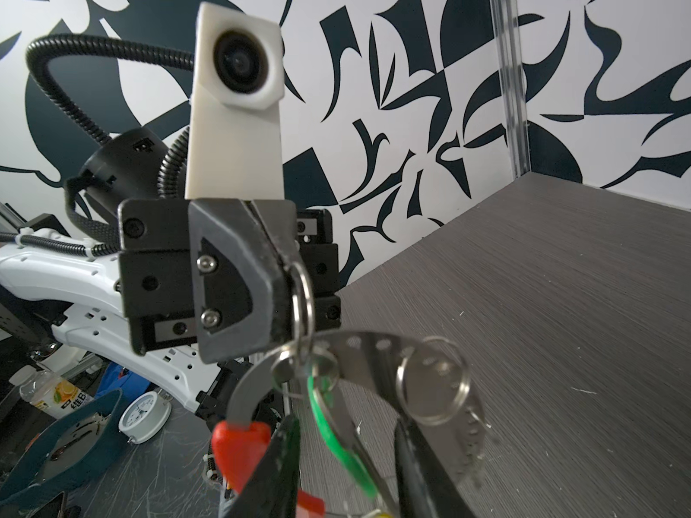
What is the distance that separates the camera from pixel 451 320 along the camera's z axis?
0.495 meters

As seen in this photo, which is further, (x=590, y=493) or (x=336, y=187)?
(x=336, y=187)

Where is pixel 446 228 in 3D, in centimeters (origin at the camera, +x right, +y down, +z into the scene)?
(24.4, -6.8, 69.9)

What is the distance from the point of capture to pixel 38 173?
1.707 ft

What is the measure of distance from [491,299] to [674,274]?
0.754 feet

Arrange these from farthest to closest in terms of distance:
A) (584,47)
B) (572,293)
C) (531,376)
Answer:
(584,47)
(572,293)
(531,376)

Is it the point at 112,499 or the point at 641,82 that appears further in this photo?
the point at 112,499

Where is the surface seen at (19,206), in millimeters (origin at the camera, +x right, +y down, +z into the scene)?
(-591, -90, 532)

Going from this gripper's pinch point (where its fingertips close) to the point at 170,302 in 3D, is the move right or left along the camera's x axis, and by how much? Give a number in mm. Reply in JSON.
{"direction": "left", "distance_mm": 77}

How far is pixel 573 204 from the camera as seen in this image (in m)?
0.572

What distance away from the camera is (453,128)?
2.281 ft

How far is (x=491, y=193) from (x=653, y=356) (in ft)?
1.765

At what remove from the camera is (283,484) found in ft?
0.230

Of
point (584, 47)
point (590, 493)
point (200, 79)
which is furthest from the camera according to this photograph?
point (584, 47)

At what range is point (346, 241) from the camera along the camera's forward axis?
741mm

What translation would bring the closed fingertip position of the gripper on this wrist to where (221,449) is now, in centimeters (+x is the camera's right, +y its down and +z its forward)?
(-4.2, 0.9, 0.4)

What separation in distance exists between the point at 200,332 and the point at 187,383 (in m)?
0.323

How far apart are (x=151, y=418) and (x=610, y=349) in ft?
2.592

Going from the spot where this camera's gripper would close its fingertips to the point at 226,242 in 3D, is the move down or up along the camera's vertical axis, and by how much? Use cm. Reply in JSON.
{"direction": "up", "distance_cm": 5.7}

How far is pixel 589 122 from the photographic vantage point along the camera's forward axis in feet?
1.861

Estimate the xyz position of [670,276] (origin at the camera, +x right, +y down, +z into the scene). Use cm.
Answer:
(44.5, 2.2, 39.3)

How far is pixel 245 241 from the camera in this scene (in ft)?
0.300

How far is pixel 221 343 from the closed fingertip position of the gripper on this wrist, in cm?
5.3

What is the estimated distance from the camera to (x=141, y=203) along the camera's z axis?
0.387 feet

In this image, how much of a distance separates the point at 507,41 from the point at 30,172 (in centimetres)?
95.2

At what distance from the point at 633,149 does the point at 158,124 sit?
85.9cm

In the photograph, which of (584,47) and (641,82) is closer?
(641,82)
